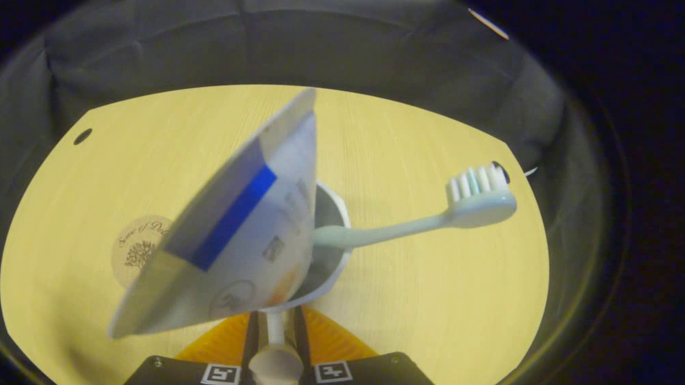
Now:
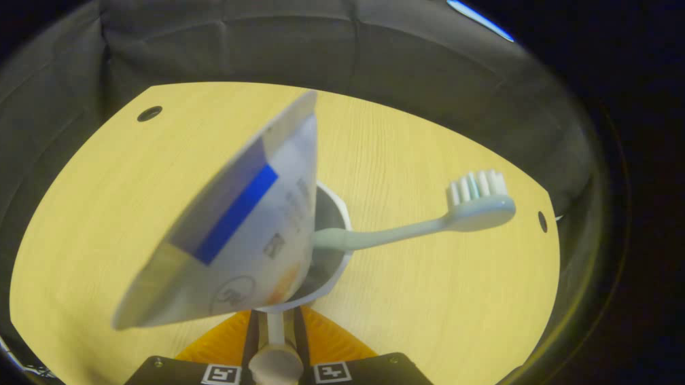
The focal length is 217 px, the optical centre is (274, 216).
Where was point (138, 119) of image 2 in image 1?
[81, 140]
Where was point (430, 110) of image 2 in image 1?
[337, 79]
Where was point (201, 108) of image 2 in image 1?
[119, 123]
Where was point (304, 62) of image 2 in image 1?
[208, 62]
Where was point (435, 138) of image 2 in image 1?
[330, 103]
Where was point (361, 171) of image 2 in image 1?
[224, 148]
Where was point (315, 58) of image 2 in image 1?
[216, 57]
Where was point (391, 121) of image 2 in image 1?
[279, 97]
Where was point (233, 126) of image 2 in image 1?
[135, 134]
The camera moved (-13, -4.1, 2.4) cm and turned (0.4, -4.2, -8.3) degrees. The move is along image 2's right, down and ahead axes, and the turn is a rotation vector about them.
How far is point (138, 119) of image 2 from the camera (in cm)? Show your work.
In image 1: (81, 140)
Lens distortion: too large to triangulate
Depth ≈ 31.9 cm
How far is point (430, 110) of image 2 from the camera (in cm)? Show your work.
In image 1: (337, 79)
Lens distortion: too large to triangulate
Depth ≈ 31.7 cm
